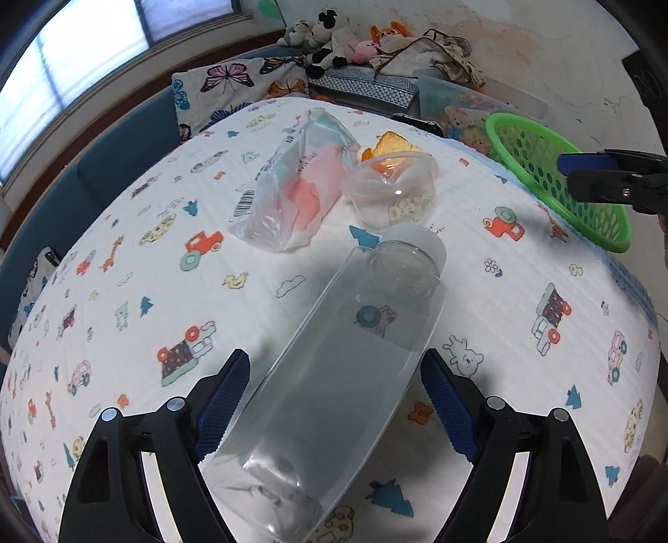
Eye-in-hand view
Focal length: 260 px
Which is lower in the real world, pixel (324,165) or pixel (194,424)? pixel (324,165)
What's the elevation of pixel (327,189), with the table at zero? approx. 0.018 m
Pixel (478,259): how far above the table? approx. 0.000 m
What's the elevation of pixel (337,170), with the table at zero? approx. 0.021 m
